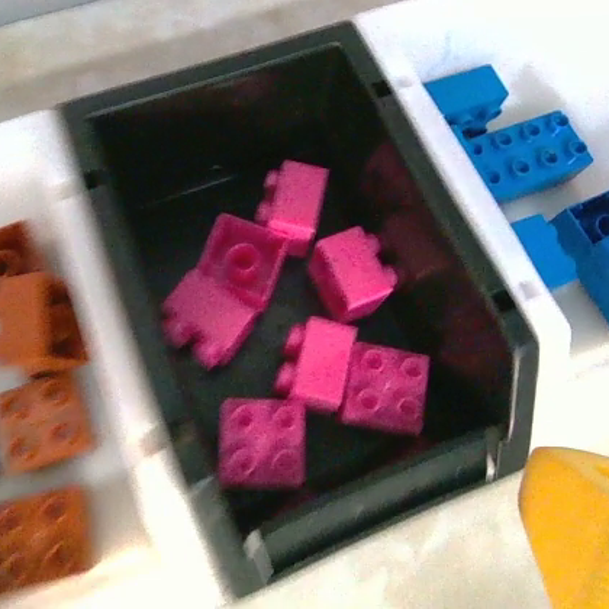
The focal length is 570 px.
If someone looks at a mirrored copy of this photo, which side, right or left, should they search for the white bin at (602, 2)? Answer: left
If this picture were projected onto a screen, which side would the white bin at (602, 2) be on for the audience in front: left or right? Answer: right
